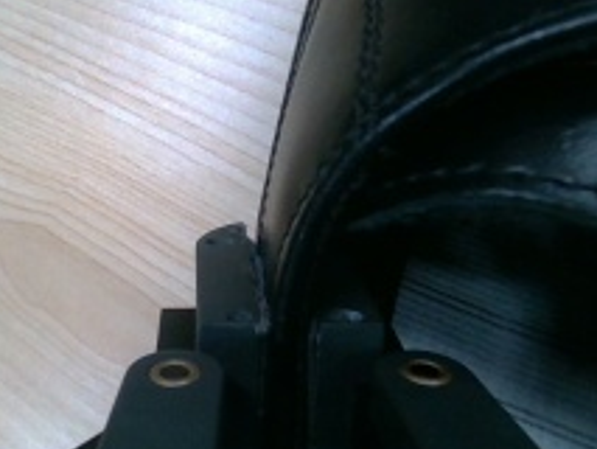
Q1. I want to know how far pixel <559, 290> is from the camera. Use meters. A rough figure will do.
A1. Close to 0.14 meters.

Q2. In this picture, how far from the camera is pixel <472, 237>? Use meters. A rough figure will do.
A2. About 0.15 meters from the camera.

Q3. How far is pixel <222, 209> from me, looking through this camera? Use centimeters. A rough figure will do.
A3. Looks like 17 centimeters.

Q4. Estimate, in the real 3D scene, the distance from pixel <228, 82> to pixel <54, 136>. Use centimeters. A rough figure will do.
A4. approx 6 centimeters

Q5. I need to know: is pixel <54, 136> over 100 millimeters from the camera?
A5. Yes

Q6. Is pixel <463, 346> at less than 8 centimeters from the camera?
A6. No

